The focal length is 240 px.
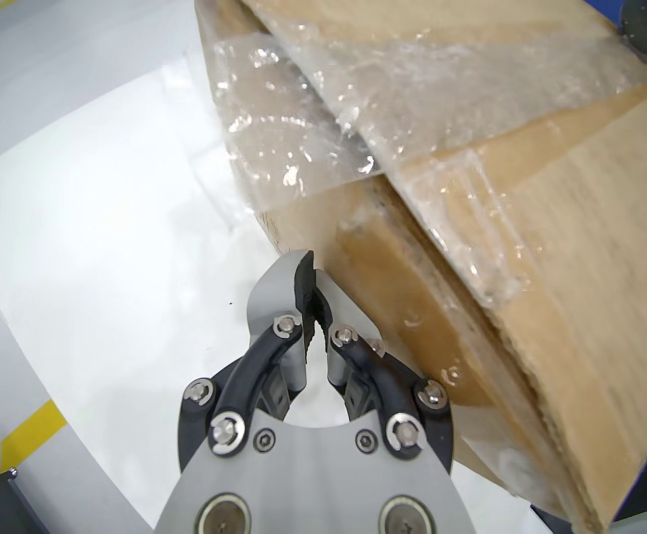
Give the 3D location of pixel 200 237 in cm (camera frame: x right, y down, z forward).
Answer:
(-42.2, -13.1, 89.9)

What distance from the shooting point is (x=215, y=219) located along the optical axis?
0.93 meters

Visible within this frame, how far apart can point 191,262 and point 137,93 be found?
35.40 inches

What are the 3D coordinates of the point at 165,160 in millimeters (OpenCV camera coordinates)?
(-612, -463, 971)

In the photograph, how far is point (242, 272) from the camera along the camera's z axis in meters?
0.88

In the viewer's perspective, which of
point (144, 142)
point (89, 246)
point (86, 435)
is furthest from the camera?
point (144, 142)

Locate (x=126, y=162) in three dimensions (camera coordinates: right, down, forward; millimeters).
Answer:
(-766, -450, 947)

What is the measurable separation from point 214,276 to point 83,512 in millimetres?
818

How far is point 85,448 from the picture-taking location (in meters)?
0.67

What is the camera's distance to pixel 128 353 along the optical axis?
2.475ft

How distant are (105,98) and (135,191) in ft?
1.84

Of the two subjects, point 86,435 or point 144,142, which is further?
point 144,142

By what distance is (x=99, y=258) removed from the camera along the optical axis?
2.745ft

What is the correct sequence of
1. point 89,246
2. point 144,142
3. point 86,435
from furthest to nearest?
1. point 144,142
2. point 89,246
3. point 86,435

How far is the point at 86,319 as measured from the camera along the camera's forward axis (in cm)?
77.9

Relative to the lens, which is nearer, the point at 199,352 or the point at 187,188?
the point at 199,352

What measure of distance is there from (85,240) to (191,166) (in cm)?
47.9

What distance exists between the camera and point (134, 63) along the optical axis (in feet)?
3.60

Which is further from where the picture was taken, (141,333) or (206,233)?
(206,233)

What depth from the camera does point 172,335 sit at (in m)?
0.79

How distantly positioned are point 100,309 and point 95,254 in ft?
0.69

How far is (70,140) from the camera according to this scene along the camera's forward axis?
3.081ft

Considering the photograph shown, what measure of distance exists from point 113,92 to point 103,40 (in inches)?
16.75
